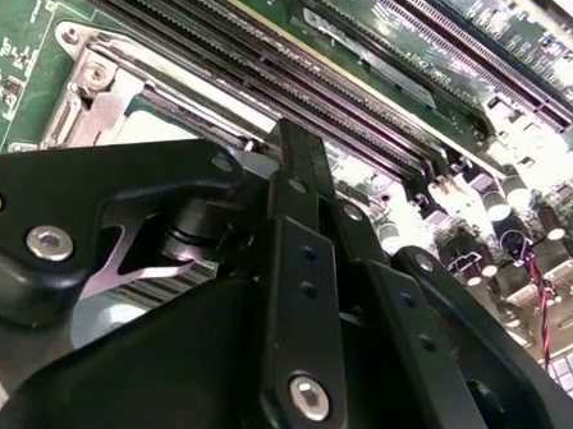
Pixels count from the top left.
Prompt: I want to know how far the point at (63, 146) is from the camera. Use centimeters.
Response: 17.5

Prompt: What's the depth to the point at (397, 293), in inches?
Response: 3.7

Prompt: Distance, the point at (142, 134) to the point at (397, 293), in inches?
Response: 4.3

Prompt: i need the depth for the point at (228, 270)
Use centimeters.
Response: 10.5

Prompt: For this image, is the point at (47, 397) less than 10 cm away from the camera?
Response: yes

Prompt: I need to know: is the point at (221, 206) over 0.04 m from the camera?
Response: yes

